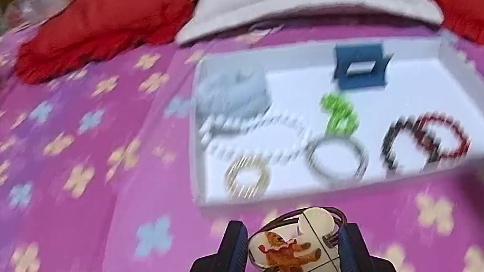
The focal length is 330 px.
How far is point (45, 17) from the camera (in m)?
0.619
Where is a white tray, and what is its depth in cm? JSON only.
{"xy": [475, 85], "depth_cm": 36.3}
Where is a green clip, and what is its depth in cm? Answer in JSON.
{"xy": [338, 114], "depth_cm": 33.9}
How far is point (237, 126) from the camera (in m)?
0.328
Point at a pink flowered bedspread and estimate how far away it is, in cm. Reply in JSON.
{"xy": [84, 232], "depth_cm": 25.9}
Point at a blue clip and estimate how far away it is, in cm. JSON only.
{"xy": [361, 67], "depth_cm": 37.8}
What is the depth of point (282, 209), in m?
0.275
